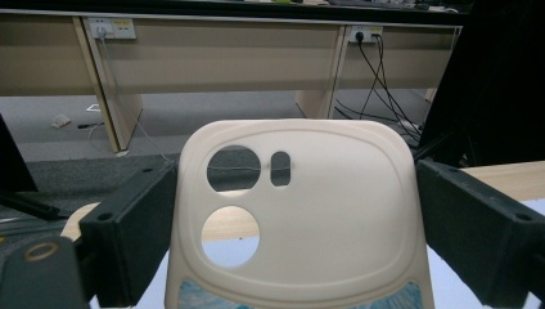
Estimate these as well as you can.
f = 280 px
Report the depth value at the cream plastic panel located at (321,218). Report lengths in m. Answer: 0.09 m or so.
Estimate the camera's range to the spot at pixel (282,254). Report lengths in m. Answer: The depth is 0.09 m.
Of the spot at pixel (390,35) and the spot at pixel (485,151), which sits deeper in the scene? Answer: The farther one is the spot at pixel (390,35).
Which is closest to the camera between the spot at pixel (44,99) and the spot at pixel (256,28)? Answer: Closer: the spot at pixel (256,28)
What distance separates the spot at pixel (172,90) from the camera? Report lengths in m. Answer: Close to 1.46 m.
